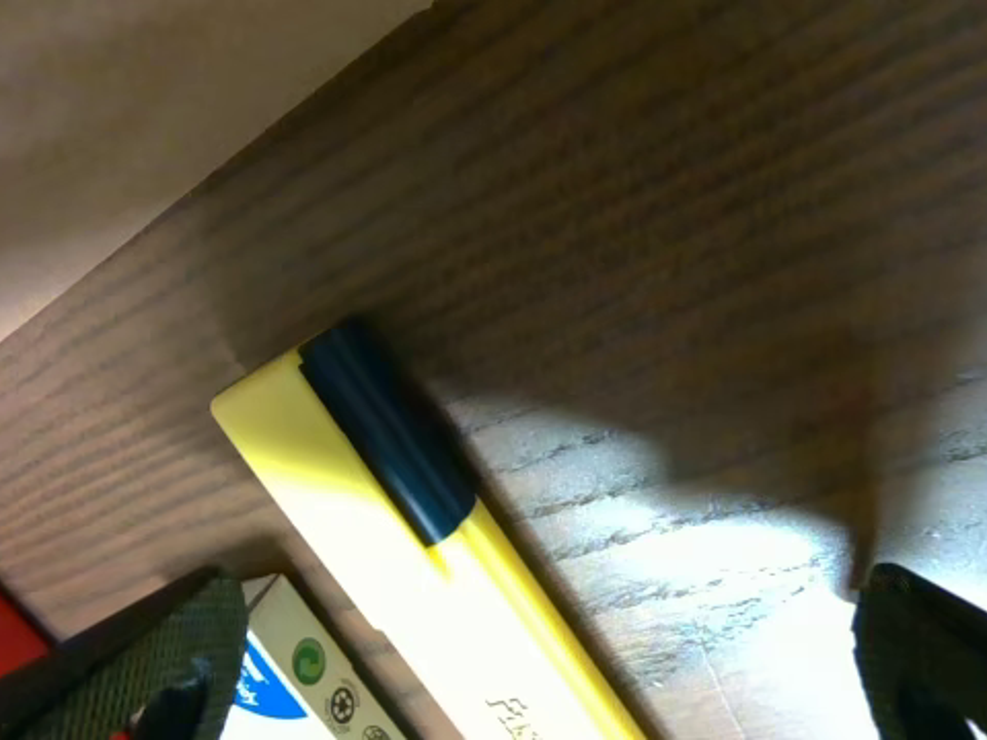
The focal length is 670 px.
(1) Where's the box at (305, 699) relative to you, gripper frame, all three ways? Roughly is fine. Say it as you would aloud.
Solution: Four centimetres to the left, three centimetres down and one centimetre forward
